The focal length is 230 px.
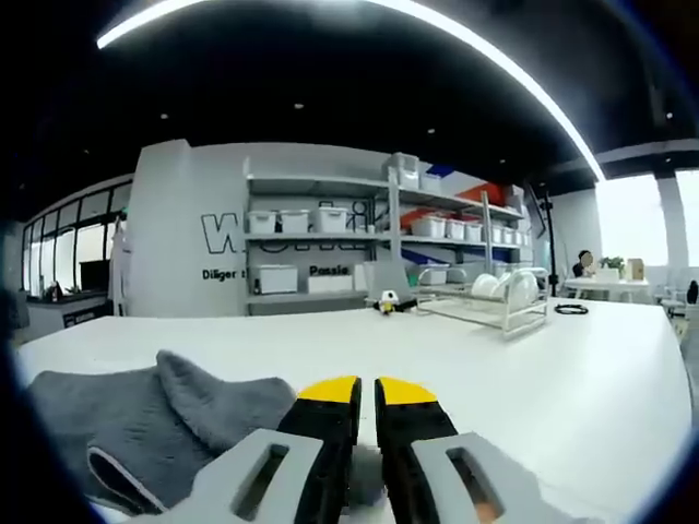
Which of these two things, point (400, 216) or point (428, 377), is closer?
point (428, 377)

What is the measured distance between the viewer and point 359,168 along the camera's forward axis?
9.535 feet

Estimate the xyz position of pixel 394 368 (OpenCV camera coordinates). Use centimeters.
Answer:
(6.0, 18.4, 41.4)

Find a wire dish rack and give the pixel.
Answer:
[481, 300]

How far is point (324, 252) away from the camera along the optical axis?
2722 mm

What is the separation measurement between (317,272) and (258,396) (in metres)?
2.453

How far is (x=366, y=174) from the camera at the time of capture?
2.938 metres

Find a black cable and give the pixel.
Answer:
[568, 309]

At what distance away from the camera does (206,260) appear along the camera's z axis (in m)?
2.181

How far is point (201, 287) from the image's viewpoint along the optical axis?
2.149m

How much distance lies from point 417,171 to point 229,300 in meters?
2.683

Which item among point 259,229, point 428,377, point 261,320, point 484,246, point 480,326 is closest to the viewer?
point 428,377

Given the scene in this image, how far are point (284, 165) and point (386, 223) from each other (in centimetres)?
151.7

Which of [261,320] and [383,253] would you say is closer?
[261,320]

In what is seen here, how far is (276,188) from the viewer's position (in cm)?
223.1

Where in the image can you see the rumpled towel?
(164, 420)

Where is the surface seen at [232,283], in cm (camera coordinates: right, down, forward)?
(-149.4, 12.0, 230.7)

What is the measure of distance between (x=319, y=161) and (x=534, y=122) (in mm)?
3108

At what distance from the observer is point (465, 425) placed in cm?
21.6

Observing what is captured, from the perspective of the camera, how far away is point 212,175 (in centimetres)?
215.3
